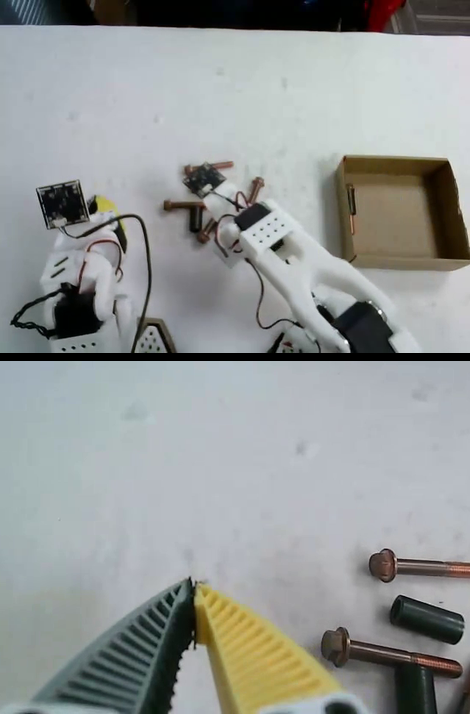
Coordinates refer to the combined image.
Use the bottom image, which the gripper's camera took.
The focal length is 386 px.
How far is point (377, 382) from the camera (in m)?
0.367
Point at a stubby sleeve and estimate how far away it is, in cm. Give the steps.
Location: (427, 618)
Edge pixels: (422, 634), (432, 605)
Size in the image = √((432 - 422)² + (634 - 605)²) = 31 px
True size ≈ 1.8 cm
Distance = focal length × true size / size in the image = 386 × 1.8 / 31 = 22.4 cm
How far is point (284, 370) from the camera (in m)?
0.375
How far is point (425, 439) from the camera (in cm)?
32.1
